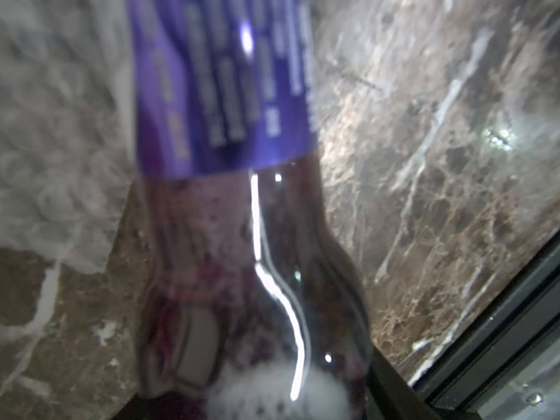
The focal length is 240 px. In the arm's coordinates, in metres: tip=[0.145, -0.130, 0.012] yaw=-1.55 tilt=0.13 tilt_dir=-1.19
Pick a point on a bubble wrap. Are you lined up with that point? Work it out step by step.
Bubble wrap: pixel (38, 174)
Spot straight below the gripper: (273, 329)
Error right in the picture: about -0.065 m
Error up in the picture: about 0.067 m
Picture right, in the arm's axes = (cos(yaw), sin(yaw)) = (cos(-1.55), sin(-1.55)) = (0.021, -1.000)
Picture up, in the arm's axes = (-sin(yaw), cos(yaw)) = (1.000, 0.021)
Move = error right * picture right + error up * picture up = -0.065 * (0.021, -1.000) + 0.067 * (1.000, 0.021) = (0.066, 0.066) m
Target = tip + move = (0.145, -0.130) + (0.066, 0.066) = (0.211, -0.064) m
Length of the move = sqrt(0.066^2 + 0.066^2) = 0.093 m
Lined up (within 0.02 m)? 0.093 >= 0.02, so no
